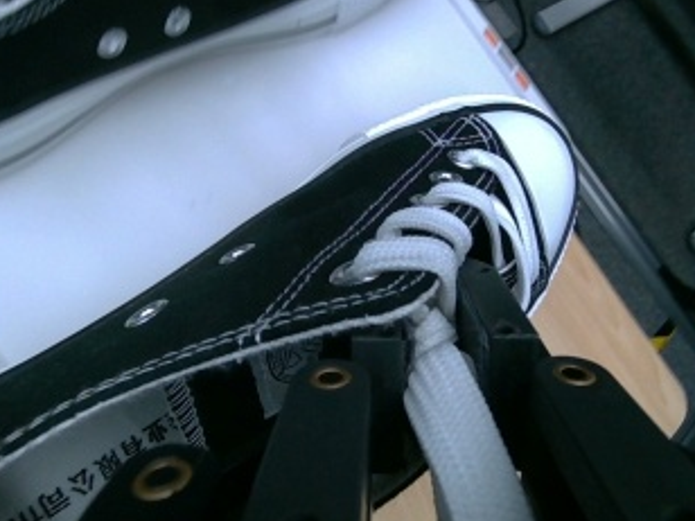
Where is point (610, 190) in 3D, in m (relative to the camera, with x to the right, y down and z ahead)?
(0.746, -0.198, 1.338)

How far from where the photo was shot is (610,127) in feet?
4.530

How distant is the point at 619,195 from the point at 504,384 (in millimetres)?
1489

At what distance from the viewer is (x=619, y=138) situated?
4.541 ft

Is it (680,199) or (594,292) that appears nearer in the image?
(594,292)

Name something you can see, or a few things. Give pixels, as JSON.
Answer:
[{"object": "white stand", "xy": [129, 217]}]

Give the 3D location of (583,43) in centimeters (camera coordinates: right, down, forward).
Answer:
(70.3, -64.5, 141.0)

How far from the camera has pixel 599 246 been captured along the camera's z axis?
131.2 centimetres

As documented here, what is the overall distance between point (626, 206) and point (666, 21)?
0.708 m

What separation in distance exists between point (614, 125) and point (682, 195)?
0.305 metres

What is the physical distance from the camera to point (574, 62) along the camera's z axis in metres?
1.385

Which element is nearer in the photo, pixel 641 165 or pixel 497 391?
pixel 497 391

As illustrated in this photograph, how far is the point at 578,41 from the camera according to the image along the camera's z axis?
140.6cm

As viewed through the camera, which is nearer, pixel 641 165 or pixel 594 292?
pixel 594 292

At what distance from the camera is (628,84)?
1.433 metres

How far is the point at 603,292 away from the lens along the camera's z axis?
17.49 inches

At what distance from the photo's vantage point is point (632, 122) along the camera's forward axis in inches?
55.53

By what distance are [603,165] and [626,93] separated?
0.273 m
